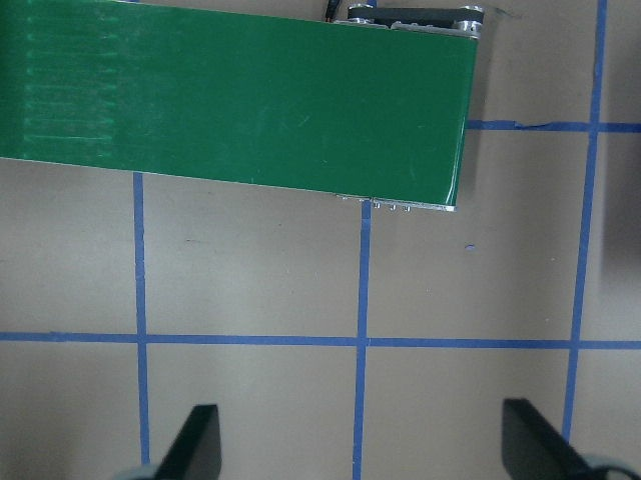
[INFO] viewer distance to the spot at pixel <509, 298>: 52 centimetres
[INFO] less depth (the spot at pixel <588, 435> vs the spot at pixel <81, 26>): the spot at pixel <81, 26>
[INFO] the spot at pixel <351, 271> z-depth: 51 centimetres
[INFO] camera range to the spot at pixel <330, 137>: 42 centimetres
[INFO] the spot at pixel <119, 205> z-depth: 50 centimetres
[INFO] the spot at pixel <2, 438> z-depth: 53 centimetres
